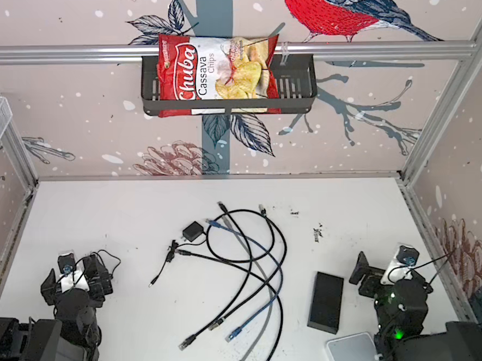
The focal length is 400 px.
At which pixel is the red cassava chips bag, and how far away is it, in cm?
(189, 67), 90.8 cm
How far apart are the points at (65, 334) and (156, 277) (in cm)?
31.8
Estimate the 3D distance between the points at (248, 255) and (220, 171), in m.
0.35
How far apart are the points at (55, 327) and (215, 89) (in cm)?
62.6
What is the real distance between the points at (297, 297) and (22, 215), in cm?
85.3
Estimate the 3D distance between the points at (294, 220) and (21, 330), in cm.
80.0
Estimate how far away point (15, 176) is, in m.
1.22
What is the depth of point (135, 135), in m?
1.20
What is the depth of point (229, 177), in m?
1.30
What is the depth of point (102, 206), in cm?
118.1
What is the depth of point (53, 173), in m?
1.28
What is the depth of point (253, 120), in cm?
116.2
